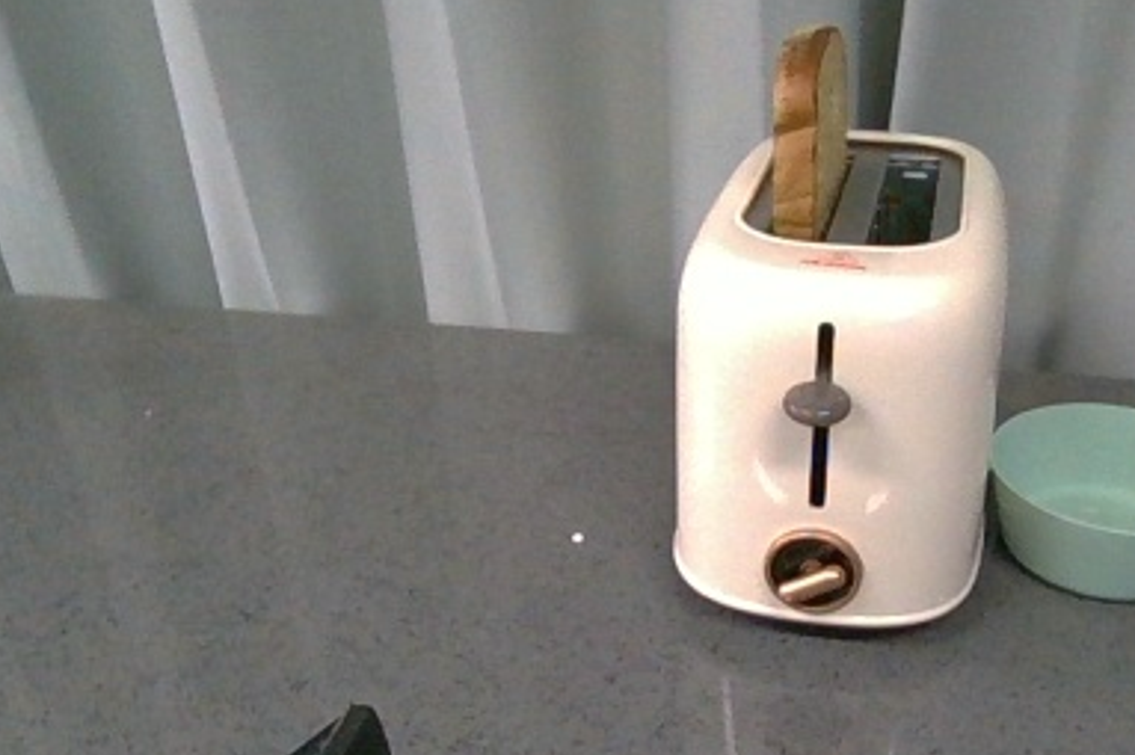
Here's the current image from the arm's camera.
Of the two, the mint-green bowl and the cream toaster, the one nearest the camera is the cream toaster.
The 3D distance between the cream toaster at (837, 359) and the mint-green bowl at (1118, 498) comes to 235 millimeters.
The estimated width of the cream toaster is 122 millimeters.
